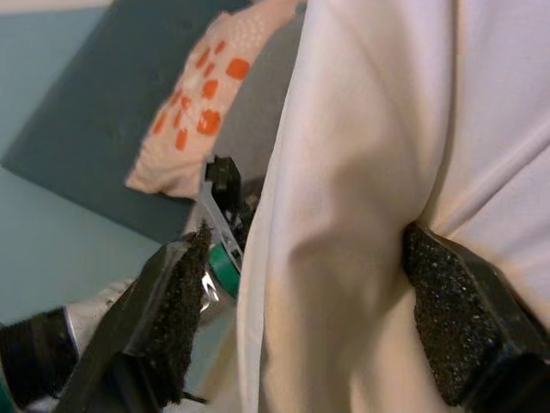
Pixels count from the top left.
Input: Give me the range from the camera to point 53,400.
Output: I'd say 211 millimeters.
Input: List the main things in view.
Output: Pale fabric, black gripper fingers, orange-marked fabric item, robot arm parts
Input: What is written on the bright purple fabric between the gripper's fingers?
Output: The fabric there is pale cream or white rather than purple, and no writing is visible on it.
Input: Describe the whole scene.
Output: A large piece of pale fabric hangs close to the camera, with dark, rough-surfaced gripper fingers near it. Behind it are parts of a robot arm and another piece of fabric with a pattern, against grey and bluish surfaces. The picture is somewhat blurry.
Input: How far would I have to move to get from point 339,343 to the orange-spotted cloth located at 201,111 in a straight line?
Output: 782 millimeters
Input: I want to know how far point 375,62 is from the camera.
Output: About 93 millimeters.
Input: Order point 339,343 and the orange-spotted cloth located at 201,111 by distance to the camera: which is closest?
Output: Pretty sure it's point 339,343.
